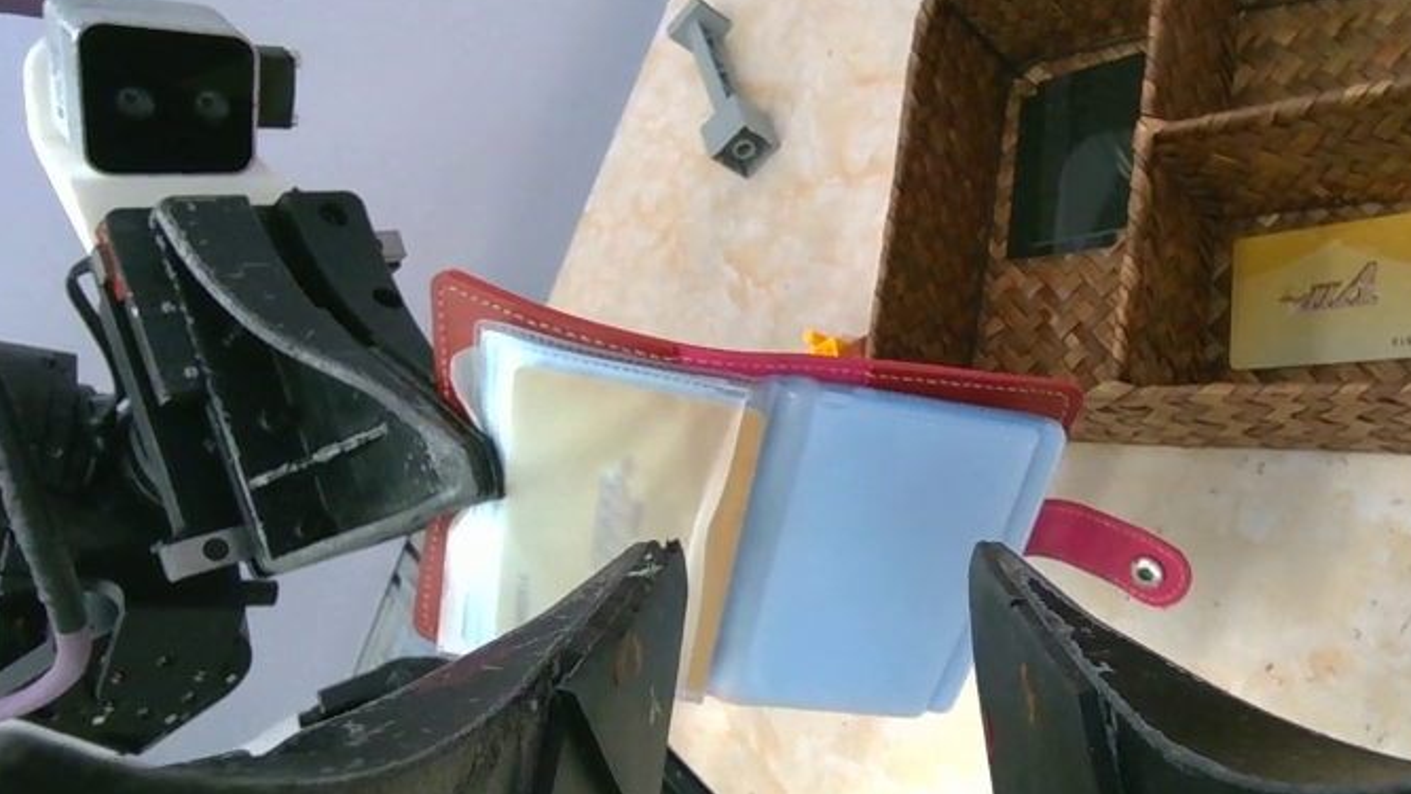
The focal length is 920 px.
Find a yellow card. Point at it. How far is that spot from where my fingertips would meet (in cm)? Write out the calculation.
Where the fingertips would meet: at (817, 558), depth: about 14.9 cm
Yellow card: at (1367, 289), depth: about 32.9 cm
Ahead = object depth - fingertip depth = 32.9 - 14.9 = 18.0 cm
Right of the fingertips: about 19.5 cm
Down from the fingertips: about -7.2 cm
Straight-line distance = sqrt(ahead^2 + right^2 + down^2) = sqrt(18.0^2 + 19.5^2 + (-7.2)^2) = 27.5 cm
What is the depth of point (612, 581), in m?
0.120
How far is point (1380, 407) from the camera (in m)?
0.265
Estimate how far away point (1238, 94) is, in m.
0.378
